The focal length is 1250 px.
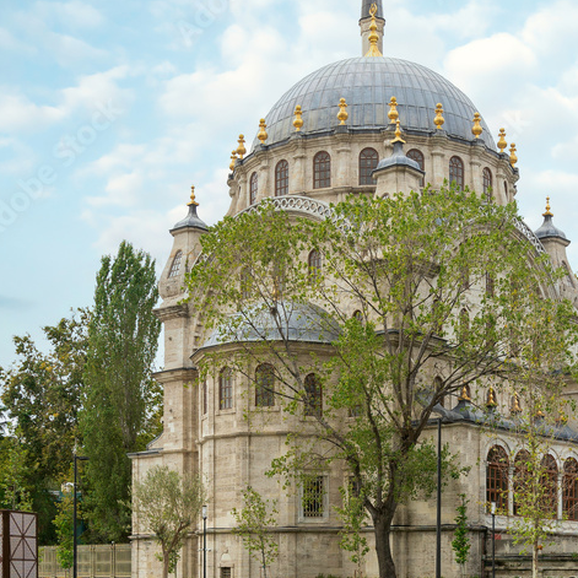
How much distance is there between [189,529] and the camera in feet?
139

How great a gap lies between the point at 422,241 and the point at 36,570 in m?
13.7

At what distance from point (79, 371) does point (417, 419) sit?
2463cm

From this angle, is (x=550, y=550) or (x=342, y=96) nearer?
(x=550, y=550)

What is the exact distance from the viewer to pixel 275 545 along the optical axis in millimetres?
41464

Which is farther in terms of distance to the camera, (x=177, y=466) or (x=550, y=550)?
(x=177, y=466)

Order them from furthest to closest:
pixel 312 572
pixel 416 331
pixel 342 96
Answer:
1. pixel 342 96
2. pixel 312 572
3. pixel 416 331

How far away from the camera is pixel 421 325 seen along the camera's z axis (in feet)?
118

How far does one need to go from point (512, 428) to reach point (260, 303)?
9.69 metres

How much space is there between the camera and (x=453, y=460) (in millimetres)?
39265

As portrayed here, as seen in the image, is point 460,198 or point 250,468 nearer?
point 460,198

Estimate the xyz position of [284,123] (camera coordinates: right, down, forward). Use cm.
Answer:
(-23, -744, 5582)

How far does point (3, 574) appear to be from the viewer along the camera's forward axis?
2793 cm

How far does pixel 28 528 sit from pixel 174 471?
44.7 feet

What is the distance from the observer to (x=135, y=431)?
55.4 m

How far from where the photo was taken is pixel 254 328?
3903 centimetres

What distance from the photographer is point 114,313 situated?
184 feet

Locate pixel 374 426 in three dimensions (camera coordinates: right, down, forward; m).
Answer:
(2.42, 3.83, 35.36)

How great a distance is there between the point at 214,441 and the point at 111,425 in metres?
11.9

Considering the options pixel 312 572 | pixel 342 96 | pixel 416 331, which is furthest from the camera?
pixel 342 96

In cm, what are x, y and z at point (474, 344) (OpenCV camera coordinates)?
(529, 158, 3567)

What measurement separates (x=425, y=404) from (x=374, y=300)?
14.9ft

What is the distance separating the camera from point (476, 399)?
46775mm
